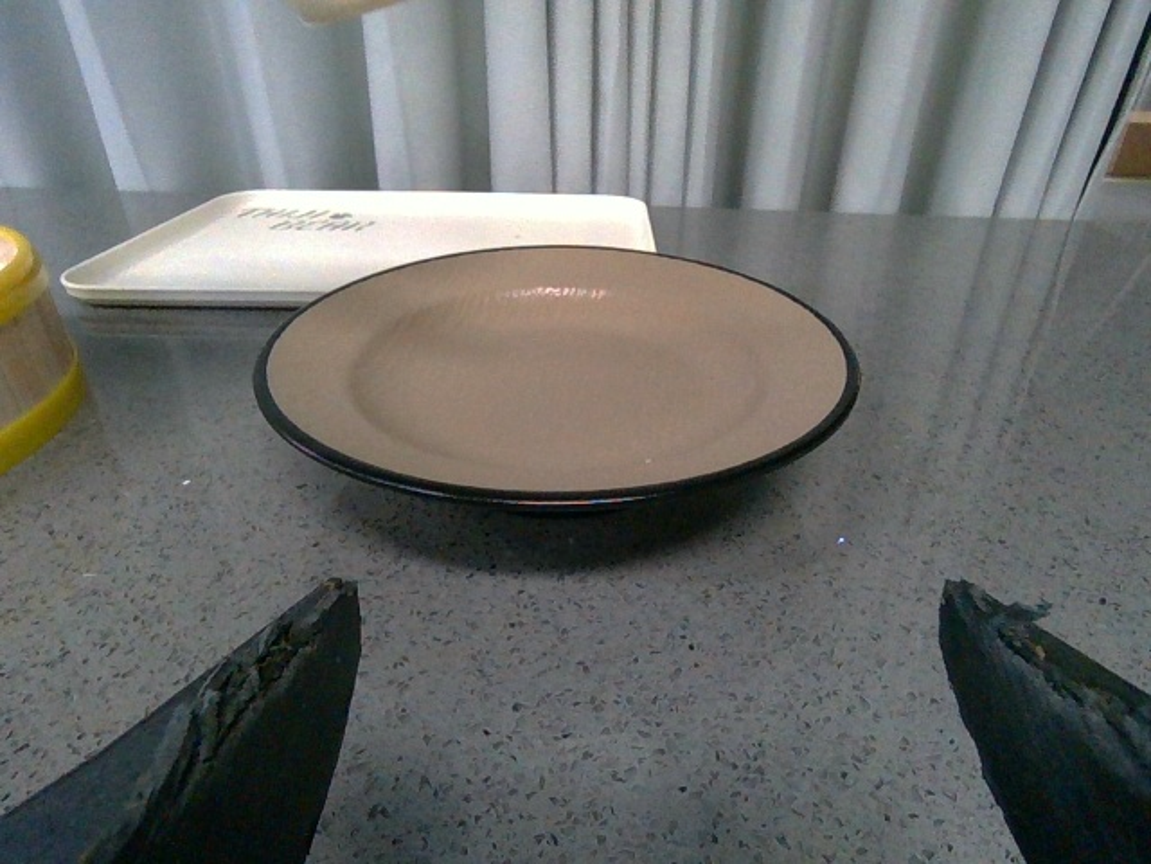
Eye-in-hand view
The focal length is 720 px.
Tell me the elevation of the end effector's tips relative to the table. 9cm
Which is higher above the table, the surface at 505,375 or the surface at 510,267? The surface at 510,267
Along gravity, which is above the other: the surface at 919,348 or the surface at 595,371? The surface at 595,371
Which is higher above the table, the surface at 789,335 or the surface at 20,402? The surface at 789,335
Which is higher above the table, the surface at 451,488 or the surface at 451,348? The surface at 451,488
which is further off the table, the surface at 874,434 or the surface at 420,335 The surface at 420,335
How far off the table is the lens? 16cm
